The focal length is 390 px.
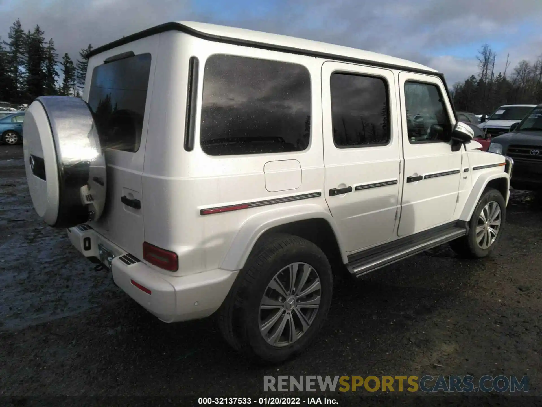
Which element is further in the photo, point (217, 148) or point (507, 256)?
point (507, 256)

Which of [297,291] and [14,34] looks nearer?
[297,291]

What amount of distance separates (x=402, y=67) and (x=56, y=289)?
12.6ft

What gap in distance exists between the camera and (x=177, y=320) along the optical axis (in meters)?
2.28

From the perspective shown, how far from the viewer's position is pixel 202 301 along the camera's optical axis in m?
2.29

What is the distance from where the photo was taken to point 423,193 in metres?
3.69

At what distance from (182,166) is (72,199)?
86 cm

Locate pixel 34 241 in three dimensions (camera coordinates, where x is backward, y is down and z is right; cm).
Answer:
(-514, 49, -308)

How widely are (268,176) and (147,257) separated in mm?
895

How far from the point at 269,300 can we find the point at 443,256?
316cm

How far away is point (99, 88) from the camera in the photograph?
3123mm

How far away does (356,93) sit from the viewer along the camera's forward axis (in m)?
3.10

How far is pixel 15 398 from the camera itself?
2.40 m

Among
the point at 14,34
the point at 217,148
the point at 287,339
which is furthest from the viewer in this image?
the point at 14,34

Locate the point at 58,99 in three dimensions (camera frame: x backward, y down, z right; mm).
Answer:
(-2602, -682, -1400)

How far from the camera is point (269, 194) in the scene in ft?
8.27

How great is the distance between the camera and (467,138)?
12.4ft

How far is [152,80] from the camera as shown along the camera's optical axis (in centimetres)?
231

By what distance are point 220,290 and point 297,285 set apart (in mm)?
618

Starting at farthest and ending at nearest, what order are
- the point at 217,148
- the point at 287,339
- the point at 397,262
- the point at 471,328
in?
the point at 397,262, the point at 471,328, the point at 287,339, the point at 217,148

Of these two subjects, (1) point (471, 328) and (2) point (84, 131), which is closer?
(2) point (84, 131)

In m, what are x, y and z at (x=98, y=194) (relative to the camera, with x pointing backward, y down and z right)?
(-2.64, -0.06, -1.15)

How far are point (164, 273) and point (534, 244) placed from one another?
522 centimetres
